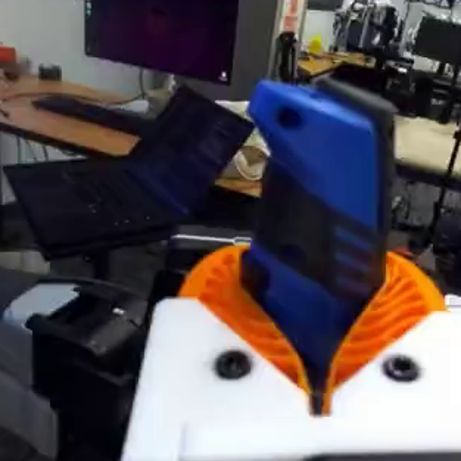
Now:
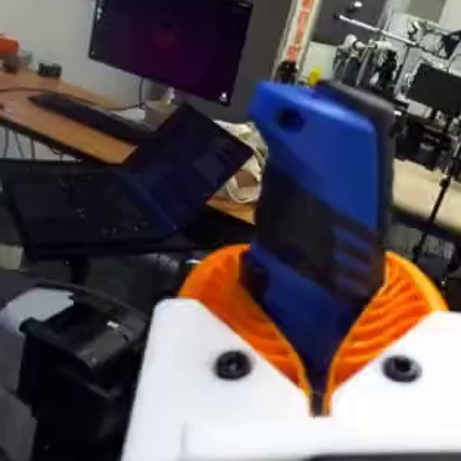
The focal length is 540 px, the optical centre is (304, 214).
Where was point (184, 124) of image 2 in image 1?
[185, 109]
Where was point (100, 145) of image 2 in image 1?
[107, 140]
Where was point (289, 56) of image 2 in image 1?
[287, 27]
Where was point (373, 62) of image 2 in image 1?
[374, 22]
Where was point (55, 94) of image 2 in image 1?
[57, 96]
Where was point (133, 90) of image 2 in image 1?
[133, 82]
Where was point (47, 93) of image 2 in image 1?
[50, 96]
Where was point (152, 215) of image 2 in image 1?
[162, 202]
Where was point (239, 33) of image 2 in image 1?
[230, 8]
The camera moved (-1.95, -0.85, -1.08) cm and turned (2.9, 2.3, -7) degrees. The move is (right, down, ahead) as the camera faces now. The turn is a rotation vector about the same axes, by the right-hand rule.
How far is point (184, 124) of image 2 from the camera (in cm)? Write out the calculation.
In image 1: (185, 109)
Lens distortion: small
With the camera's turn undone = (185, 109) rotated by (-2.9, -2.3, 7) degrees = (175, 121)
Shift in x = 175 − 184 = -9 px, too small to triangulate
Depth ≈ 108.6 cm
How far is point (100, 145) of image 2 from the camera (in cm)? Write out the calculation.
In image 1: (107, 140)
Lens distortion: small
With the camera's turn undone = (107, 140) rotated by (-2.9, -2.3, 7) degrees = (93, 142)
Shift in x = 93 − 100 = -7 px, too small to triangulate
Depth ≈ 155.5 cm
